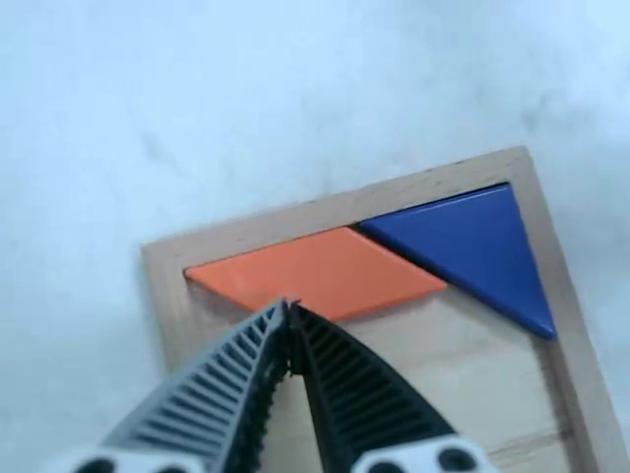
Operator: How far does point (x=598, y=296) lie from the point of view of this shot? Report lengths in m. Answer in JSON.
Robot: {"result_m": 0.143}
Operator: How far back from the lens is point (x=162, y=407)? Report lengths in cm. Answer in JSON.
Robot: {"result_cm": 8.8}
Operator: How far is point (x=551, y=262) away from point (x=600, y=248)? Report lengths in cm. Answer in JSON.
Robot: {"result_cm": 2.4}
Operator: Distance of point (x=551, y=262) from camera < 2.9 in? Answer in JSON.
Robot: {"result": false}
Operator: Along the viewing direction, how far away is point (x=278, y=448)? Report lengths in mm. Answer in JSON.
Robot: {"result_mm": 128}
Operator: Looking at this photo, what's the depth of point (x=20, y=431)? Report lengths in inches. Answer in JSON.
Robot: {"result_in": 4.9}
